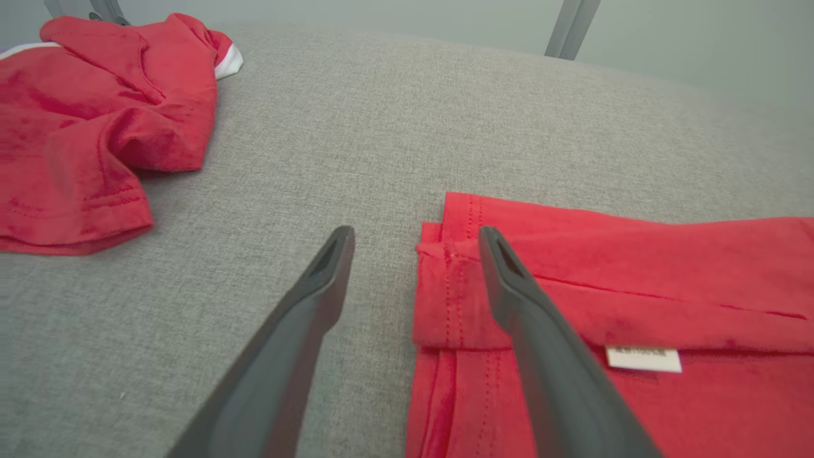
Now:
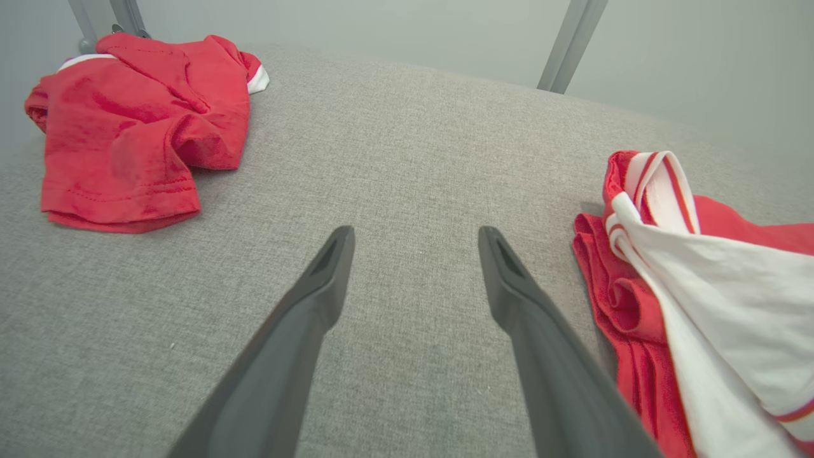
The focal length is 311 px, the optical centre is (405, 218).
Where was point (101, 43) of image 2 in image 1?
[44, 30]
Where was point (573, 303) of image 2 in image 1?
hidden
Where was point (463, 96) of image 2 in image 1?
[464, 68]
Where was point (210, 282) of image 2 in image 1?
[166, 313]
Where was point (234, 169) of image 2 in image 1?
[196, 169]
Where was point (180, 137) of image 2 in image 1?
[121, 137]
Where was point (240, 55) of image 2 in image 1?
[208, 34]
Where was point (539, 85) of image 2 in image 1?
[547, 51]
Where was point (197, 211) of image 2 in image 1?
[150, 225]
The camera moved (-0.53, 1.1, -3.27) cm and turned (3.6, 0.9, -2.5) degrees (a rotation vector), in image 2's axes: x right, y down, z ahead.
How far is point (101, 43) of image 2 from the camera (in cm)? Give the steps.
Match in image 1: (44, 30)
Lens distortion: too large to triangulate
Estimated depth ≈ 23.3 cm
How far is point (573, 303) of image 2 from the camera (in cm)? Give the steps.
Match in image 1: hidden, so can't triangulate
Estimated depth ≈ 17.0 cm
